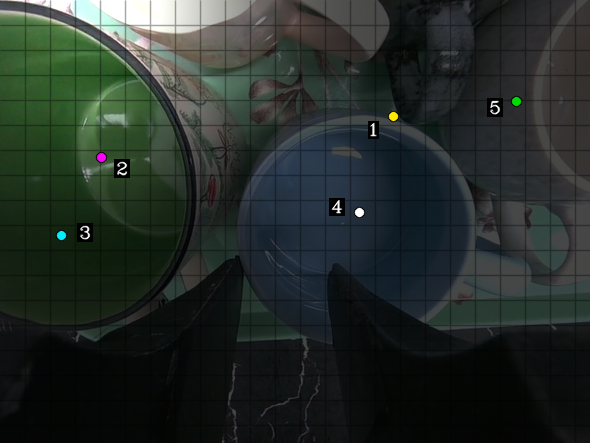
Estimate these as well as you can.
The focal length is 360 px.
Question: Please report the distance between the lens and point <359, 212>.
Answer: 7.5 inches

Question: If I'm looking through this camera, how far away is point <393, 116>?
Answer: 8.1 inches

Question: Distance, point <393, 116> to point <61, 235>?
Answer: 7.2 inches

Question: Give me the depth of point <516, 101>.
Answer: 5.1 inches

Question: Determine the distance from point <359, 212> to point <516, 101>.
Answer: 3.3 inches

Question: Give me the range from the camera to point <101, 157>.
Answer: 8.2 inches

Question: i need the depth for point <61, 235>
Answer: 6.6 inches

